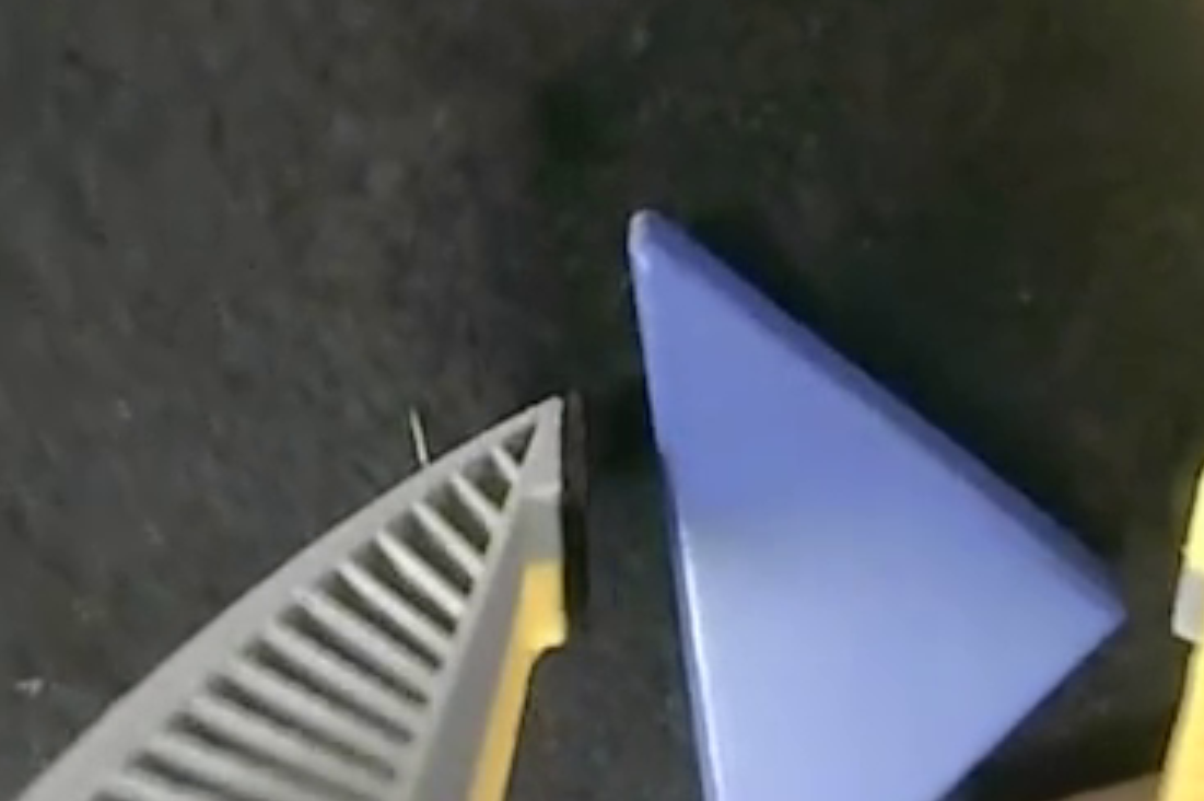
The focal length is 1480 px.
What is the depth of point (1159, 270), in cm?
11.7
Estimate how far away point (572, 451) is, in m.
0.120
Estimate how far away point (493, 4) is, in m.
0.123
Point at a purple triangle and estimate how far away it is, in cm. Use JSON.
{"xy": [811, 589], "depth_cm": 12.5}
